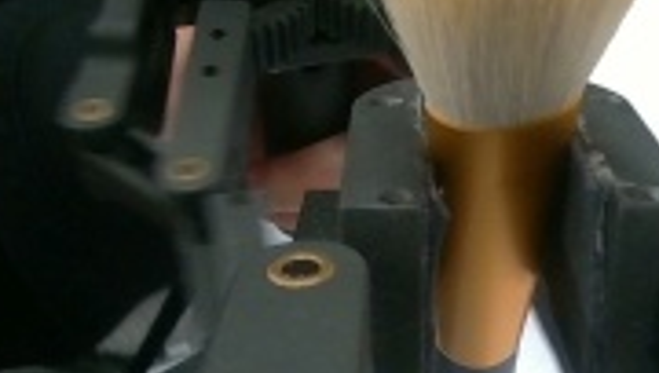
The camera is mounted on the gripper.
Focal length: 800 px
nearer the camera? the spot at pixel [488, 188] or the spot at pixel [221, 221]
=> Should be the spot at pixel [488, 188].
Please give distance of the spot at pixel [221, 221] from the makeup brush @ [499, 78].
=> About 6.8 cm.
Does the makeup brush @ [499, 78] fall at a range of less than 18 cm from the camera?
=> Yes.
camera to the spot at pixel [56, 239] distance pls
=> 29.3 cm from the camera.
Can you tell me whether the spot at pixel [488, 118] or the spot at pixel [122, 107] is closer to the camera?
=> Looks like the spot at pixel [488, 118].
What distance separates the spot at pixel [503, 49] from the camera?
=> The depth is 7.4 cm.
